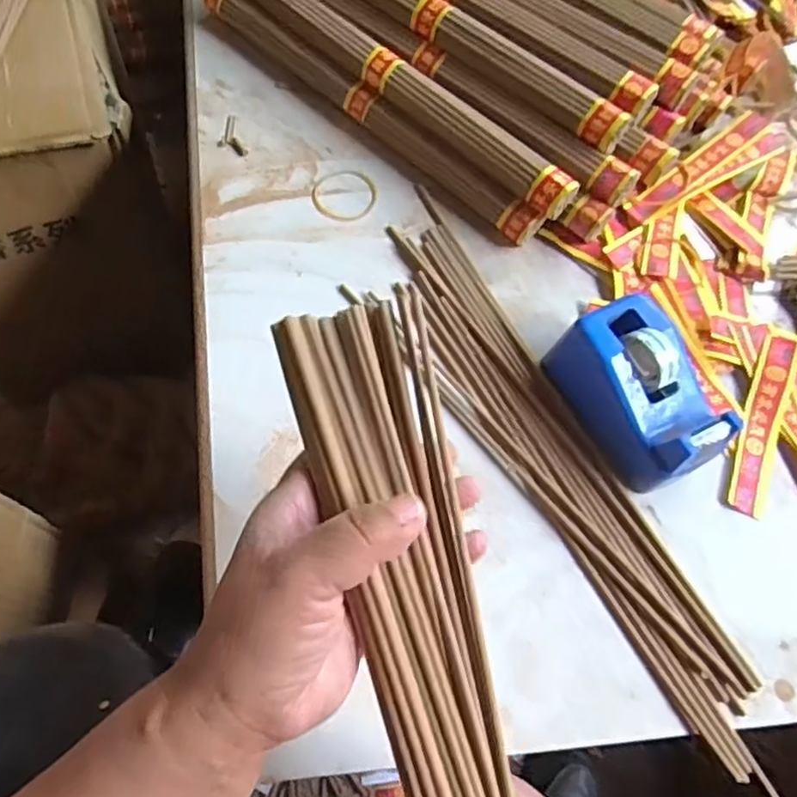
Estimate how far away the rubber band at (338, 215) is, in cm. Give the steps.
Edge pixels: (310, 195), (377, 195)
Actual size ≈ 4.8 cm
Size in the image = 377 - 310 = 67 px
Focal length ≈ 640 px
Depth = focal length × actual size / size in the image = 640 × 4.8 / 67 = 45.9 cm
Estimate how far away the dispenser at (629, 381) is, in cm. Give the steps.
Edge pixels: (581, 315), (691, 472)
Actual size ≈ 10.9 cm
Size in the image = √((691 - 581)² + (472 - 315)²) = 192 px
Depth = focal length × actual size / size in the image = 640 × 10.9 / 192 = 36.3 cm
